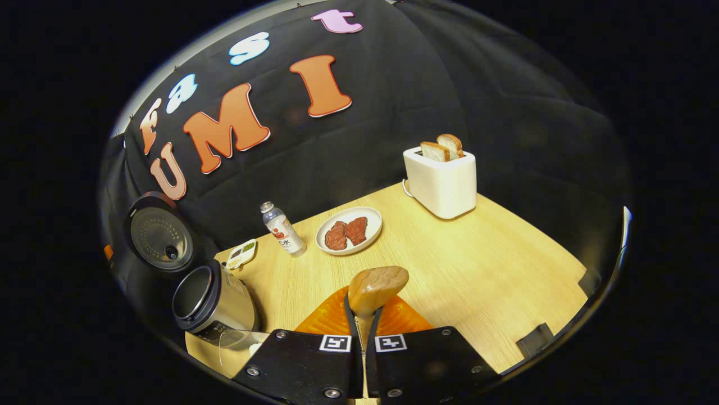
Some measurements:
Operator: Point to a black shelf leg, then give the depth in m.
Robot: I don't see the black shelf leg anywhere in the frame.
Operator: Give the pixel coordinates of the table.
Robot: (505, 270)
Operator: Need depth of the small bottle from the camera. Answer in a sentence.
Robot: The small bottle appears at a camera distance of 0.447 m.
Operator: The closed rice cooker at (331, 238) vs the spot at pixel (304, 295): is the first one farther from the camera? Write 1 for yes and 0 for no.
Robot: This photo doesn't show any closed rice cooker.
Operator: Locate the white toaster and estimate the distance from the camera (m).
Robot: (441, 180), 0.345 m
